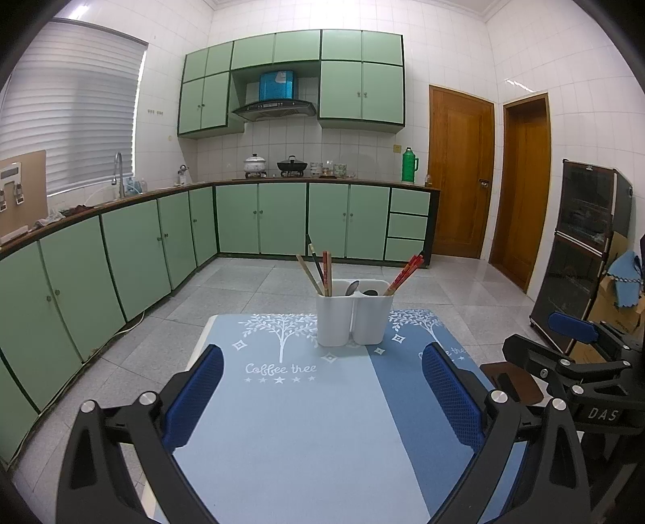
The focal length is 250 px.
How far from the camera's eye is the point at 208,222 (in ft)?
7.019

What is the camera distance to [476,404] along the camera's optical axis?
0.220 feet

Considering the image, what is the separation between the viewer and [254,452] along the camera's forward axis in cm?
26.8

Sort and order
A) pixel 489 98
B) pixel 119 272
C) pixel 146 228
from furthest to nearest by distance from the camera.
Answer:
pixel 489 98 → pixel 146 228 → pixel 119 272

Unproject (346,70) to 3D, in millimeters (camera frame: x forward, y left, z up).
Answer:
(1683, -217, 1855)

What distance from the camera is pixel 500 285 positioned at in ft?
6.525

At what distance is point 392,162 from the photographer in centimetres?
240.4

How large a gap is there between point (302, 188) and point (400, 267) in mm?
1168

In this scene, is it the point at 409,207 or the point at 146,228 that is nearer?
the point at 146,228

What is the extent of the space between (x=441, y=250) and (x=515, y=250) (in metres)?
0.940

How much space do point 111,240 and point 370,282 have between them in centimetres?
141.0

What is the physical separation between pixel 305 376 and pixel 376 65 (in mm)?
2479

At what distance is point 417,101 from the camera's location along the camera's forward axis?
2.079 metres

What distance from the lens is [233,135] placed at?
241.3cm

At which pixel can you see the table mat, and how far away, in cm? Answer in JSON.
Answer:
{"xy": [290, 435], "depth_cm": 30.2}

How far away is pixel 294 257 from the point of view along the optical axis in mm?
2382

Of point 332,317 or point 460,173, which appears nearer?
point 332,317

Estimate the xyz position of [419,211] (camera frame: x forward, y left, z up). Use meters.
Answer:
(2.072, -0.876, 0.564)
